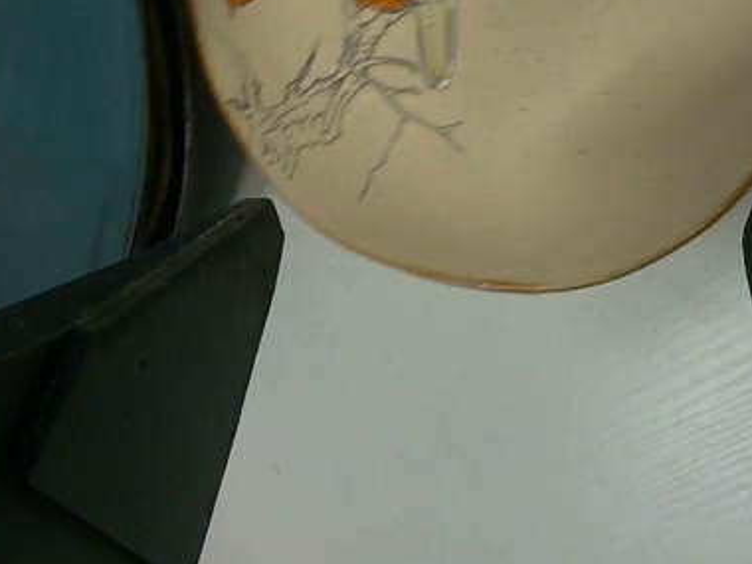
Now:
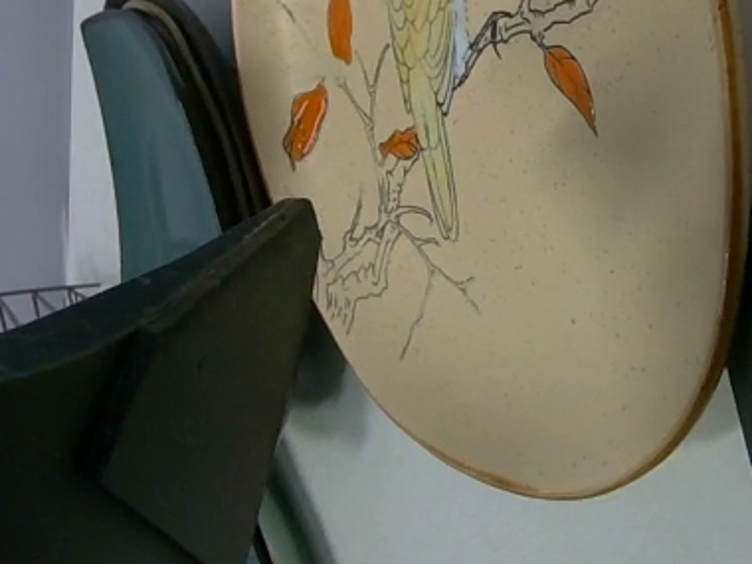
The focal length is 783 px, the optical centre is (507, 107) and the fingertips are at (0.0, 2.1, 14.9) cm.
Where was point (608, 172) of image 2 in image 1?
[651, 30]
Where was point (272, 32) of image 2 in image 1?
out of view
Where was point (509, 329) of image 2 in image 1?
[500, 164]
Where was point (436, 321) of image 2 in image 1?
[404, 164]
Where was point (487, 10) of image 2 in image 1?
out of view
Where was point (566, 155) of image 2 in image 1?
[605, 13]
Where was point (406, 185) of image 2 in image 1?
[386, 37]
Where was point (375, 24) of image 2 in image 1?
out of view
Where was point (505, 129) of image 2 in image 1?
out of view
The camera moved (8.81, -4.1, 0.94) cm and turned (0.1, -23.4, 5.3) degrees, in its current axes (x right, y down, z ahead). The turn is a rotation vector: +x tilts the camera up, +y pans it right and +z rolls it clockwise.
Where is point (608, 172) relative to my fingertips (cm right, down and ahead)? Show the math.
Match in image 1: (651, 30)
Lens distortion: small
Without the rotation = (651, 30) rotated by (-0.1, 23.4, -5.3) degrees = (1021, -15)
Disparity in x = 1021 - 608 = 413 px
Pixels from centre = 1021 - 507 = 514 px
Depth = (focal length * move right - pixels from centre * move ahead) / disparity = (783 * 8.81 - 514 * 0.94) / 413 = (6898.23 - 483.16) / 413 = 6415.07 / 413 = 15.5 cm
Right of the camera = (x - centre x) * depth / focal length = (608 - 507) * 15.5 / 783 = 2.0 cm
Down from the camera = (y - centre y) * depth / focal length = (172 - 107) * 15.5 / 783 = 1.3 cm
Offset = (right, down, depth) - fingertips = (2.0, 1.3, 15.5) - (0.0, 2.1, 14.9) = (2.0, -0.8, 0.6) cm
Is that point where the fingertips would close? maybe
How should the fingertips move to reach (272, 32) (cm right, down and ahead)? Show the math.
Match in image 1: out of view, so can't triangulate
Depth by eye ~ 24.9 cm
Right of the camera = (x - centre x) * depth / focal length = (272 - 507) * 24.9 / 783 = -7.5 cm
Down from the camera = (y - centre y) * depth / focal length = (32 - 107) * 24.9 / 783 = -2.4 cm
Offset = (right, down, depth) - fingertips = (-7.5, -2.4, 24.9) - (0.0, 2.1, 14.9) = (-7.5, -4.5, 10.0) cm
Is that point where the fingertips would close? no
